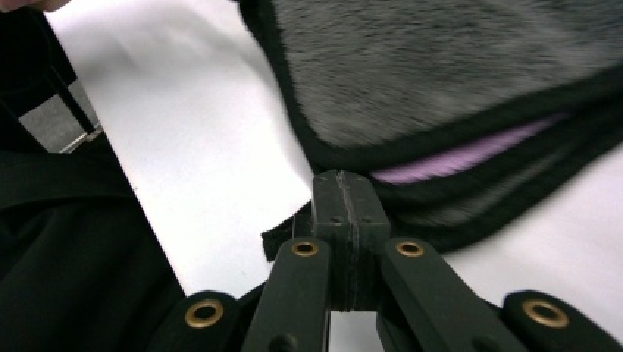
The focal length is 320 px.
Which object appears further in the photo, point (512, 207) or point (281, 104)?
point (281, 104)

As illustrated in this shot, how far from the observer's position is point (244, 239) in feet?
0.43

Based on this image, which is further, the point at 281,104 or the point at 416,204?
the point at 281,104

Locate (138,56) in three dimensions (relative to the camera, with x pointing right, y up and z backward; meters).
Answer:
(-0.119, 0.083, -0.220)

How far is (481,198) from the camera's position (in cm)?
11.2

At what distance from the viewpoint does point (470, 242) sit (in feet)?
0.36

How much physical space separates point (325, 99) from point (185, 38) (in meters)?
0.15

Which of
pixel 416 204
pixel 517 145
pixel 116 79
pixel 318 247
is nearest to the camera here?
pixel 318 247

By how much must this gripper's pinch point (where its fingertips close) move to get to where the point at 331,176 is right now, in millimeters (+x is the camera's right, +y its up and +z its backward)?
(-3, 6, 18)

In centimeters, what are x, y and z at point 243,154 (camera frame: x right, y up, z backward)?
(-3.2, 1.0, -15.3)

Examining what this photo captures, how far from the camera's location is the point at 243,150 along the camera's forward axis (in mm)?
155

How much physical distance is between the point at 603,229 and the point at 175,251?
156 mm

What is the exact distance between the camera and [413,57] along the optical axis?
12.5cm

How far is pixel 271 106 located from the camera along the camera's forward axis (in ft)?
0.54

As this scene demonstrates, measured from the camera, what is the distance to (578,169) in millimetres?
112

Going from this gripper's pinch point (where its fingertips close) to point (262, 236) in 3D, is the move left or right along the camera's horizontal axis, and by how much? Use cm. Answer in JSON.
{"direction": "left", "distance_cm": 2.8}

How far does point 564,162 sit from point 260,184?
0.12 m

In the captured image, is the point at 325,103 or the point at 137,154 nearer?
the point at 325,103

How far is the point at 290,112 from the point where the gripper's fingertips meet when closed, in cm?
3.8

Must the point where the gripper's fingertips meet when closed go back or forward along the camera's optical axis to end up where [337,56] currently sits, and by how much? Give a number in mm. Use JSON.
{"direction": "forward", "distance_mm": 21}

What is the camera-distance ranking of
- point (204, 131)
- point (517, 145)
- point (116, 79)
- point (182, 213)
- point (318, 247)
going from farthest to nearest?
1. point (116, 79)
2. point (204, 131)
3. point (182, 213)
4. point (517, 145)
5. point (318, 247)

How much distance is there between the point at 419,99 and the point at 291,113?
0.157 feet

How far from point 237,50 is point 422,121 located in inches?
5.32

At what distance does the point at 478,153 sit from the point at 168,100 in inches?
6.55

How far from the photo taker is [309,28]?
0.15 meters

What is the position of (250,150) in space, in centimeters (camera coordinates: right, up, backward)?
(-2.9, 1.2, -15.4)

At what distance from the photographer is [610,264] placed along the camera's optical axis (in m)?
0.10
